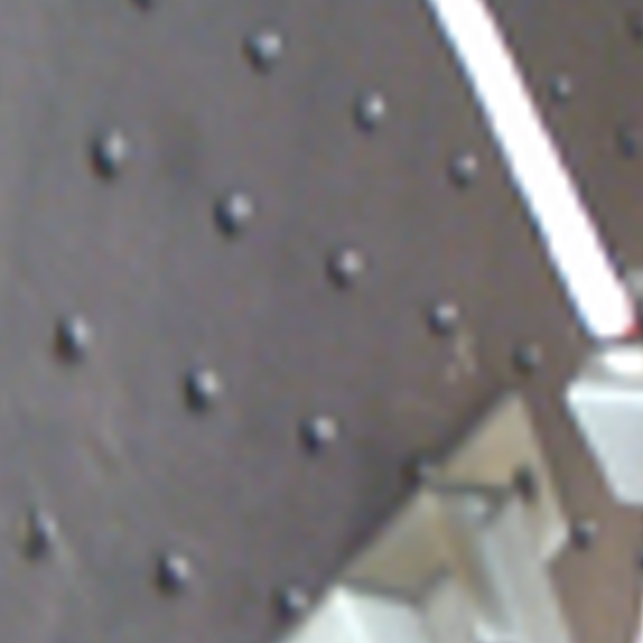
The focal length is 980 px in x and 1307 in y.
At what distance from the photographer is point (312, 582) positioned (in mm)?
185

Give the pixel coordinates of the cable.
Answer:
[489, 41]

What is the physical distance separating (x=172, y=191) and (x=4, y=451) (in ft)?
0.15

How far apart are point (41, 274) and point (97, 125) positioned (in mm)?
22

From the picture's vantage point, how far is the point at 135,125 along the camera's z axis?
17.0 cm

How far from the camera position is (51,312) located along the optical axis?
161mm

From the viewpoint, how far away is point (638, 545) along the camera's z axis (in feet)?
0.77

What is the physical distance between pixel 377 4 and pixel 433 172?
0.03 metres

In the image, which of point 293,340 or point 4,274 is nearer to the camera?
point 4,274

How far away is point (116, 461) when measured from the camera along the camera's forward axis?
0.17 meters

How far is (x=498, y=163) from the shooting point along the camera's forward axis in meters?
0.21

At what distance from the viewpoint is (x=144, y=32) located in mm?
171

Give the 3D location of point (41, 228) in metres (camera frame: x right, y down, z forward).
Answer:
(-0.047, -0.012, 0.160)

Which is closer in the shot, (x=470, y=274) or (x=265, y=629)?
(x=265, y=629)

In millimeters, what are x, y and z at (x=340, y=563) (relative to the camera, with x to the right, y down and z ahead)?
(3, 35, 188)

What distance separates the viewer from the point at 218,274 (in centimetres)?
17.8

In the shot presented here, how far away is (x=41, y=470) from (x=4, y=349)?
0.02 m

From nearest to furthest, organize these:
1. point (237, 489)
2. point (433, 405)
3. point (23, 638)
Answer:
point (23, 638) → point (237, 489) → point (433, 405)
